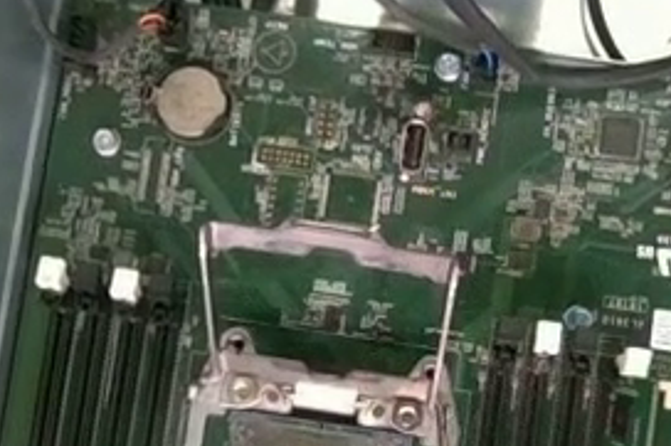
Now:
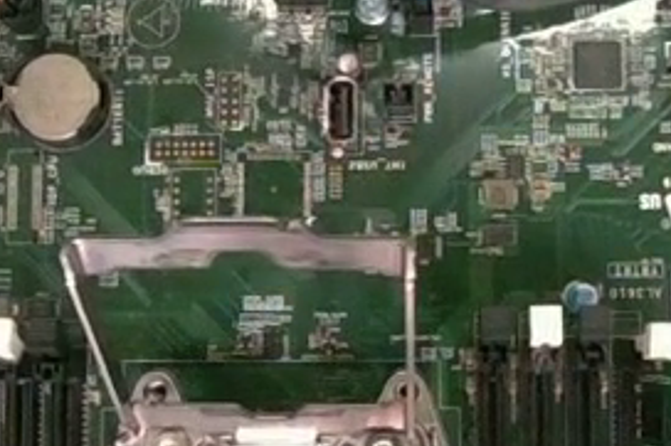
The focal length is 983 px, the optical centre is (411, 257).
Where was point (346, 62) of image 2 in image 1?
[422, 109]
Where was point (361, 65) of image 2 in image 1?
[433, 111]
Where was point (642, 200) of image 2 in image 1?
[639, 250]
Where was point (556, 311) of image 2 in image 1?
[557, 327]
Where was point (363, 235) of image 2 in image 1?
[418, 246]
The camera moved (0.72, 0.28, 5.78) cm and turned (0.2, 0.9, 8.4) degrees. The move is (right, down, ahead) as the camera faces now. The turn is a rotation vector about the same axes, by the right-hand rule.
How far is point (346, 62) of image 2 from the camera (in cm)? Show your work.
In image 1: (422, 109)
Lens distortion: small
Corrected for the turn = (422, 109) rotated by (-0.2, -0.9, -8.4) degrees = (385, 114)
Parallax in y = 114 − 62 = 52 px
Pixels from centre = 114 − 257 = -143 px
Depth = (focal length × move down − pixels from centre × move ahead) / parallax = (983 × 0.28 − (-143) × 5.78) / 52 = (275.24 − (-826.54)) / 52 = 1101.78 / 52 = 21.2 cm
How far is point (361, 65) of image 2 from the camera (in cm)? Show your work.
In image 1: (433, 111)
Lens distortion: small
Corrected for the turn = (433, 111) rotated by (-0.2, -0.9, -8.4) degrees = (396, 114)
Parallax in y = 114 − 65 = 49 px
Pixels from centre = 114 − 257 = -143 px
Depth = (focal length × move down − pixels from centre × move ahead) / parallax = (983 × 0.28 − (-143) × 5.78) / 49 = (275.24 − (-826.54)) / 49 = 1101.78 / 49 = 22.5 cm
